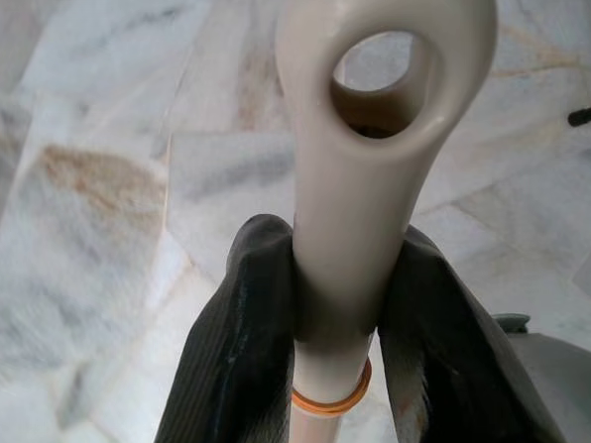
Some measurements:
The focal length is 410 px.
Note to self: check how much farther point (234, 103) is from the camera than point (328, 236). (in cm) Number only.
68.4

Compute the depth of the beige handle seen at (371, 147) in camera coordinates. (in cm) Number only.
5.8

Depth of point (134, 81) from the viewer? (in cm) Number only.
80.2

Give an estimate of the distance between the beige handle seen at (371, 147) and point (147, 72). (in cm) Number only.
85.0

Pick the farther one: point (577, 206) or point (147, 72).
point (147, 72)

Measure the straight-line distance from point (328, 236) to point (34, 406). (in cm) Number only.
87.9

